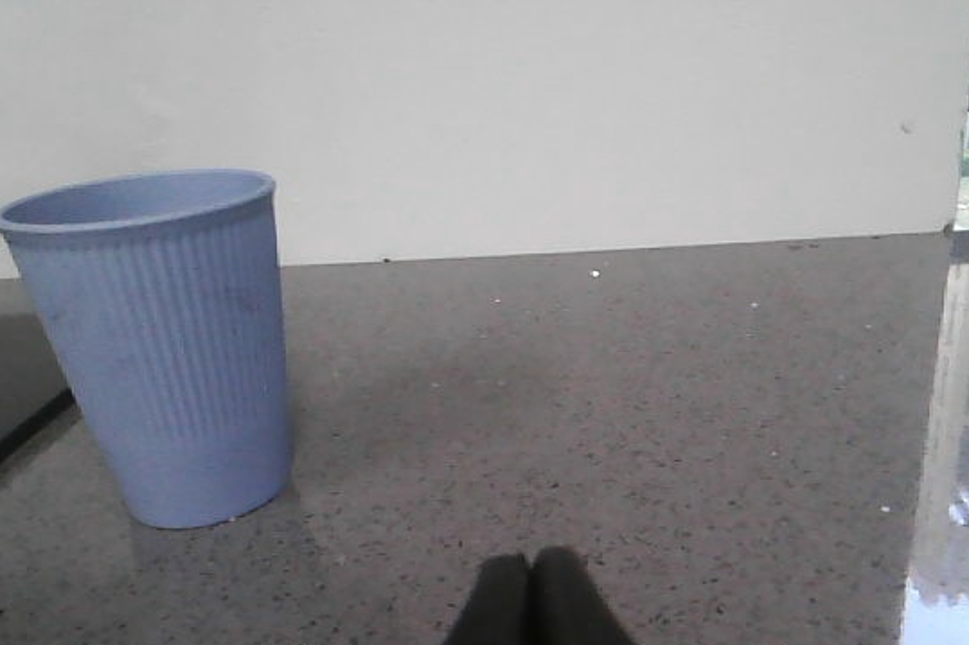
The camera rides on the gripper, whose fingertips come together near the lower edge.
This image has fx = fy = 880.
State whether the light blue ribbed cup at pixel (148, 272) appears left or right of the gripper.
Left for the light blue ribbed cup at pixel (148, 272).

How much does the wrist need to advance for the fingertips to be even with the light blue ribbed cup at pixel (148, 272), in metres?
Roughly 0.149 metres.

